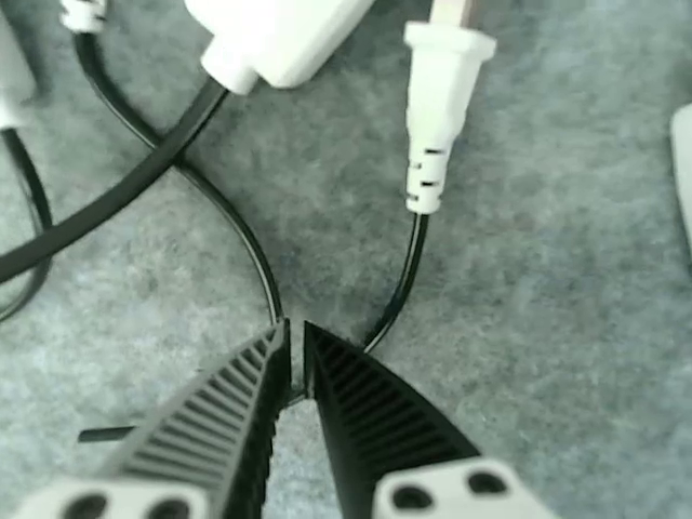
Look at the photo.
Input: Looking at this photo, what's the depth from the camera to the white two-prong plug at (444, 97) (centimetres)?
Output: 9.7
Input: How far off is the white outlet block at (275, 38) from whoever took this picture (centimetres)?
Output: 9.5
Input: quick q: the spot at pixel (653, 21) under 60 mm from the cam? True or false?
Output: false
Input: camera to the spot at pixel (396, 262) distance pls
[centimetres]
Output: 12.5
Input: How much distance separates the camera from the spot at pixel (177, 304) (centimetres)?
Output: 13.3
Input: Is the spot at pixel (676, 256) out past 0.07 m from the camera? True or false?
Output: true
